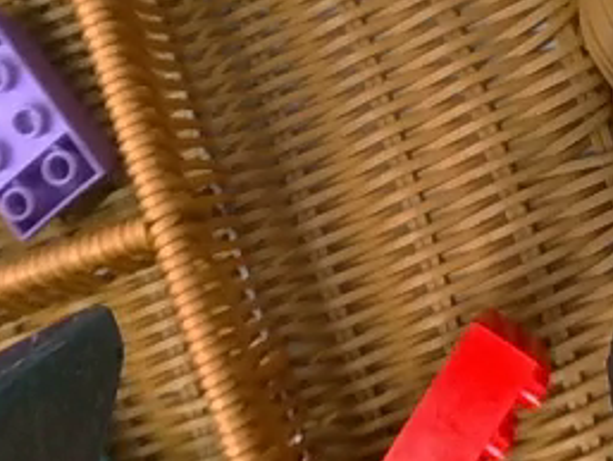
[request] Work out how far the point at (576, 397) is from the point at (206, 242). In inches, please. Roughly is fine. Tell me briefly.
[reply] About 4 in apart.
[request] The point at (3, 335) and the point at (206, 242): which one is nearer to the camera? Tell me briefly.
[reply] the point at (206, 242)
[request] camera to the point at (304, 388) distance pls
In inches, please. Roughly is fine. Tell me briefly.
[reply] I'd say 10 in.
[request] what depth is the point at (576, 397) at
In inches, please. Roughly is fine. Tell me briefly.
[reply] About 10 in from the camera.
[request] From where this photo was taken, how far away is the point at (595, 314) in inches? Roughly is fine. Tell me briefly.
[reply] It's about 10 in away.
